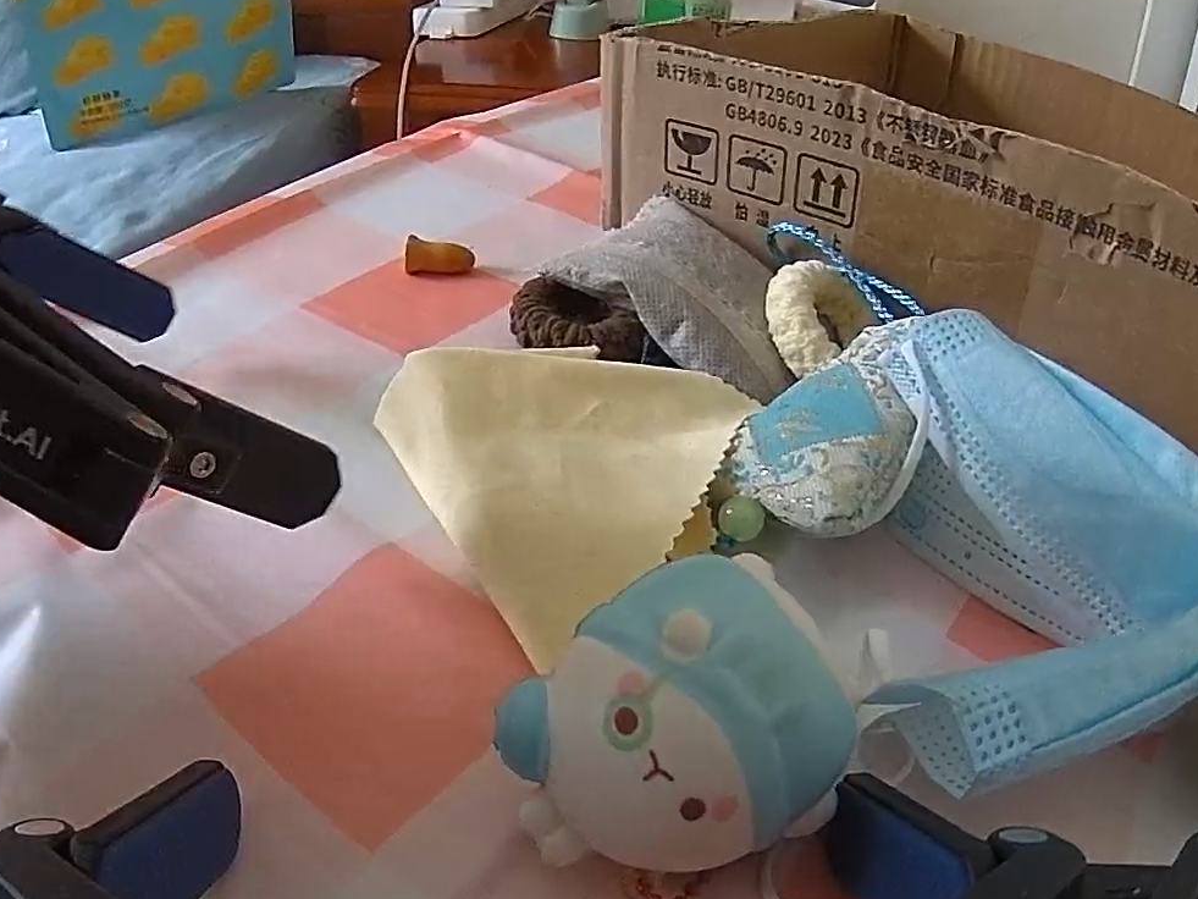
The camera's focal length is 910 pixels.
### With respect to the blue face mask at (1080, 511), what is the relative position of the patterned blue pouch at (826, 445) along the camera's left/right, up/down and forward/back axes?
Left: 4.8 centimeters, up: 1.4 centimeters, forward: 2.1 centimeters.

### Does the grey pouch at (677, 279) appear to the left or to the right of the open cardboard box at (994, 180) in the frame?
Left.

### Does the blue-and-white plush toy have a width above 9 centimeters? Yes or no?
No.

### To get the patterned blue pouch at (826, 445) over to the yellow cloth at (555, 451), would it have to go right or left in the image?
Left.

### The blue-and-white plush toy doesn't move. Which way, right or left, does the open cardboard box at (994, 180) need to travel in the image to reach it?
Left.

